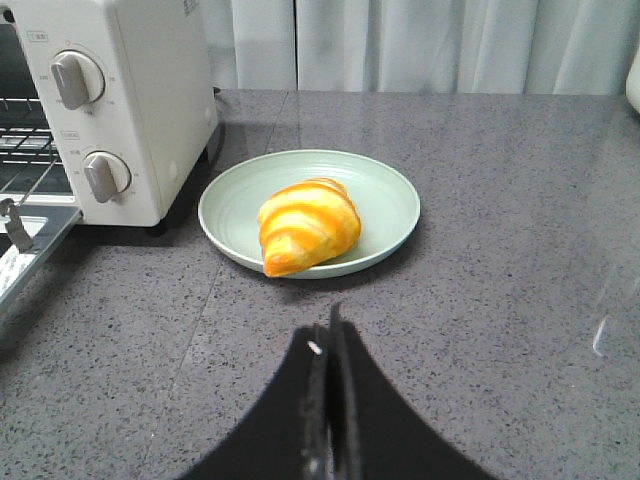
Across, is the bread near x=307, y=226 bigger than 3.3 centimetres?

Yes.

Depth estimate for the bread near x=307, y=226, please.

Approx. 357 millimetres.

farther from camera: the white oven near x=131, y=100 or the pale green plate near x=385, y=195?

The pale green plate.

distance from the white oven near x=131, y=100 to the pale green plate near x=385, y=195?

Approx. 240 millimetres.

